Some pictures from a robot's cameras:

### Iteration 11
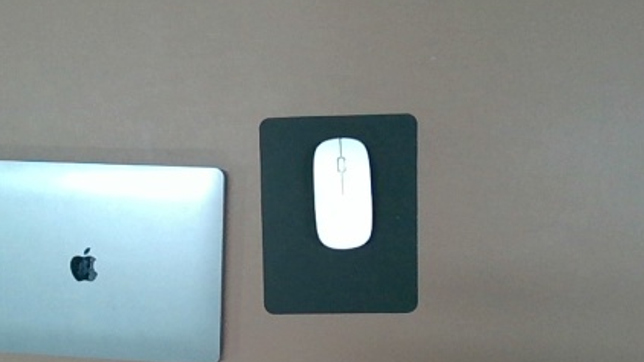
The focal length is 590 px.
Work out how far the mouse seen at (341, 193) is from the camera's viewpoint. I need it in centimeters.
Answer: Roughly 60.4cm from the viewpoint.

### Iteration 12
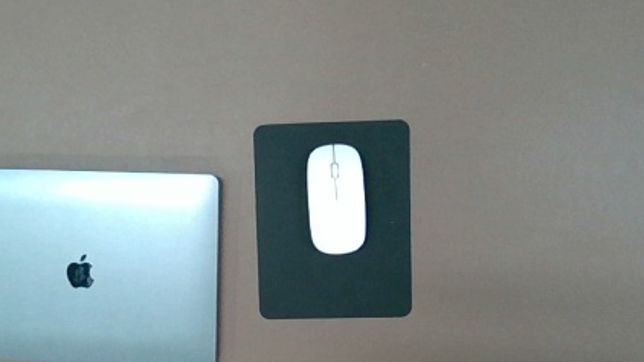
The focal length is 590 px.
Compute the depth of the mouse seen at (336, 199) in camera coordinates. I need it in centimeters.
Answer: About 61.0cm from the camera.
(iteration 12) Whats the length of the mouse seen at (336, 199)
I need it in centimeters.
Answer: Maybe 11.3cm.
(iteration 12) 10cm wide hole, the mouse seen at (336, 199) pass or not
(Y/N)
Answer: Y.
